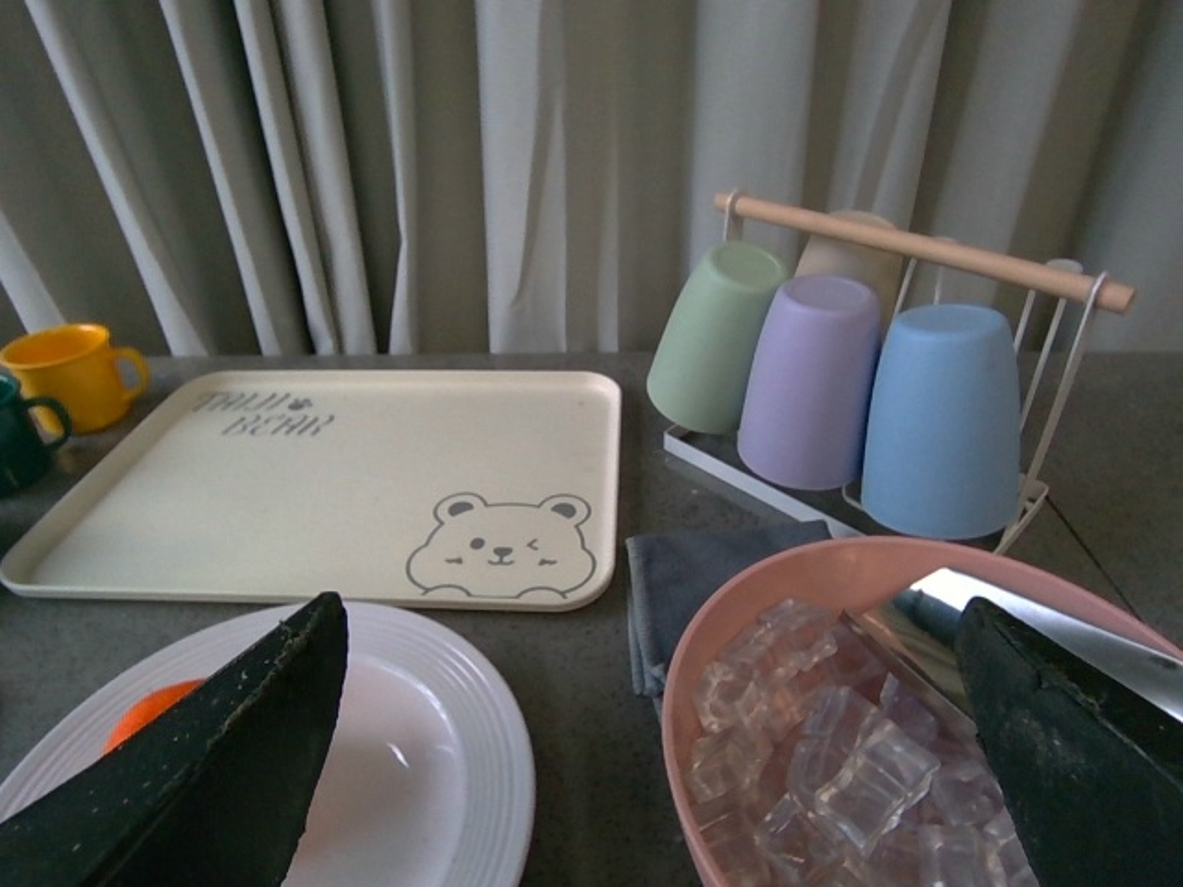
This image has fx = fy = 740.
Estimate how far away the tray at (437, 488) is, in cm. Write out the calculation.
Actual span ≈ 38.3 cm
Opposite edges: (77, 484), (615, 491)
Span in pixels = sqrt((615 - 77)^2 + (491 - 484)^2) = 538 px
Depth = focal length * actual span / span in pixels = 740 * 38.3 / 538 = 52.7 cm
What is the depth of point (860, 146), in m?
0.559
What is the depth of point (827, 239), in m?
0.463
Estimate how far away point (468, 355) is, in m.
0.694
